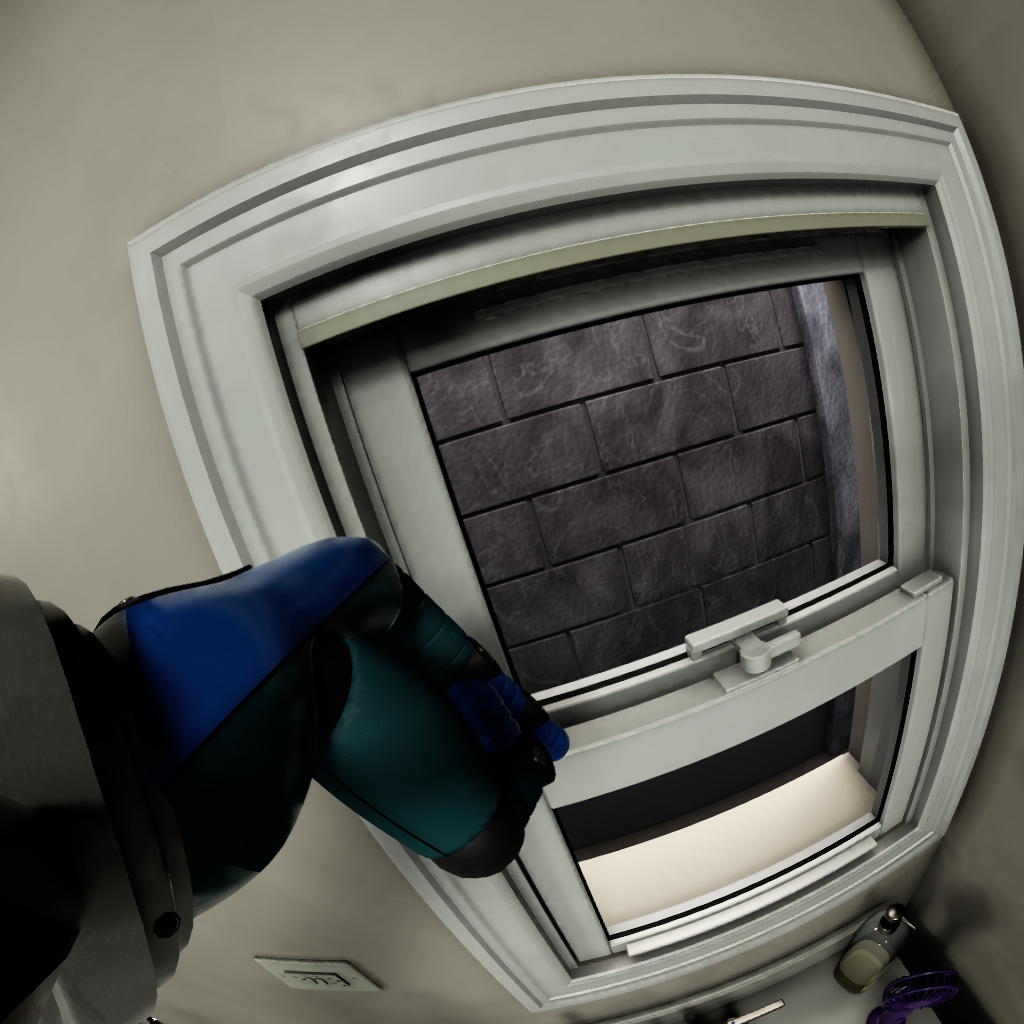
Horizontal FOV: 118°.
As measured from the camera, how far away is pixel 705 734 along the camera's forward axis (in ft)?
0.983

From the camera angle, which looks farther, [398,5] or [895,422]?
[895,422]

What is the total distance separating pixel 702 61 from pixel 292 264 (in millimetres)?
253

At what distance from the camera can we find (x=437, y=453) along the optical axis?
285mm

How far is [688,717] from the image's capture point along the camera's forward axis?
0.294 meters

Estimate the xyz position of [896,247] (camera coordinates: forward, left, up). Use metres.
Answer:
(0.255, -0.287, 0.197)

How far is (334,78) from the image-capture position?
17.7 centimetres

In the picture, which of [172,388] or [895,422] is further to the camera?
[895,422]

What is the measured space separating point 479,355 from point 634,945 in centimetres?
56.7

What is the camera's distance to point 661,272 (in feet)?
0.835

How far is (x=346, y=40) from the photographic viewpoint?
0.171m

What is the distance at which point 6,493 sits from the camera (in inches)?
8.28

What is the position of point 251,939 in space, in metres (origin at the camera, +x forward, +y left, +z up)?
(0.327, 0.268, -0.440)

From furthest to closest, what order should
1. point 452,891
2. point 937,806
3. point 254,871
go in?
point 937,806, point 452,891, point 254,871

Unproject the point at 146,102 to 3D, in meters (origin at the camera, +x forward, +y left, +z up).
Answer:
(0.164, 0.216, 0.242)

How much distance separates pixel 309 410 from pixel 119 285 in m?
0.141

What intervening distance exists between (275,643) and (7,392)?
331 millimetres

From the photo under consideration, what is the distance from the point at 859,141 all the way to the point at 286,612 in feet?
1.195

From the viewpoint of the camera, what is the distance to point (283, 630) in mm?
72

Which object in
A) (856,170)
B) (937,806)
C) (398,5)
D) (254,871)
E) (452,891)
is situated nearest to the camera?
(254,871)

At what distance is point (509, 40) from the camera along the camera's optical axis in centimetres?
17.8

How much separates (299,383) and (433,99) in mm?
161
